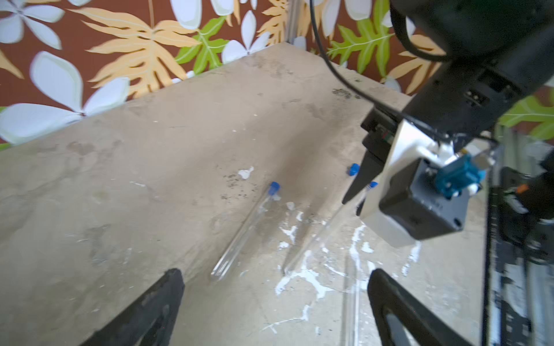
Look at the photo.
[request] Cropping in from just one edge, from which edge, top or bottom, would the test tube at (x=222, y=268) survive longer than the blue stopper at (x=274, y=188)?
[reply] top
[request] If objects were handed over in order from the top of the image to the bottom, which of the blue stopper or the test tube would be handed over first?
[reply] the blue stopper
